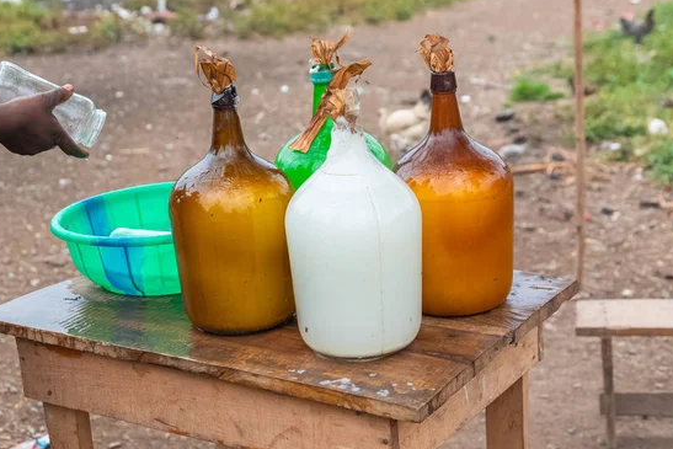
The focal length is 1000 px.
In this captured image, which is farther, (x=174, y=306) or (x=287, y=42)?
(x=287, y=42)

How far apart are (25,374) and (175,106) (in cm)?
520

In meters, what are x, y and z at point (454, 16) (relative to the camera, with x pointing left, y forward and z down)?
(-1.17, 9.86, -2.05)

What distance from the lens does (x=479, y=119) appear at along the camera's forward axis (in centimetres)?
650

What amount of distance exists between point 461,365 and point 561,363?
2.27m

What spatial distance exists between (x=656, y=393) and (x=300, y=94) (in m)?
4.44

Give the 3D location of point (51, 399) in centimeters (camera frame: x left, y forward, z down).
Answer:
(56, 197, 35)

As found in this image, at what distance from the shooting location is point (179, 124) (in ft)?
21.7

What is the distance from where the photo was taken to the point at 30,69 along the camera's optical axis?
799cm

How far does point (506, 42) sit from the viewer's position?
28.5ft

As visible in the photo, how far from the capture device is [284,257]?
5.64 feet

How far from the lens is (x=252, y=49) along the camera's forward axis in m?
8.64

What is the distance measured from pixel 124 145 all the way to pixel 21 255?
65.8 inches

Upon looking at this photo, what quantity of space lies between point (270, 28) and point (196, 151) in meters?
3.31

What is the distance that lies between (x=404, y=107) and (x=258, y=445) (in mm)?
5218

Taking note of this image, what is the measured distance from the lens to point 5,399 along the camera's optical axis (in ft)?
11.6

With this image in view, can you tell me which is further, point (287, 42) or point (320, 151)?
point (287, 42)

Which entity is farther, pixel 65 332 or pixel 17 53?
pixel 17 53

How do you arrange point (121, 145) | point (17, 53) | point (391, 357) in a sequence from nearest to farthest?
point (391, 357), point (121, 145), point (17, 53)

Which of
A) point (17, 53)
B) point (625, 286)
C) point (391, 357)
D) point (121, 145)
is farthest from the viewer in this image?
point (17, 53)

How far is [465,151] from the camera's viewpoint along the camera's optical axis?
1.75m

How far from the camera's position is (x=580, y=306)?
3.13 m

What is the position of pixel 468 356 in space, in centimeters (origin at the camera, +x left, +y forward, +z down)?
(-22, 164, 22)
